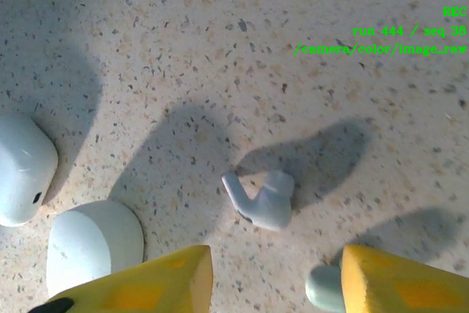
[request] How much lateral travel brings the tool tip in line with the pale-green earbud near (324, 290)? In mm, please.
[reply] It's 19 millimeters to the right.
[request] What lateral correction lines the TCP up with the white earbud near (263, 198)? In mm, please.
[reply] Just about 5 millimeters to the left.
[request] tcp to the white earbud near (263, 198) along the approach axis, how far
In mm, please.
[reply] The white earbud near (263, 198): 31 millimeters.
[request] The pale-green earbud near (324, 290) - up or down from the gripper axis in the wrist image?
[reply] Down, in the image.
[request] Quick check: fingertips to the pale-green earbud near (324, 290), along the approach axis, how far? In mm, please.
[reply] Something like 21 millimeters.
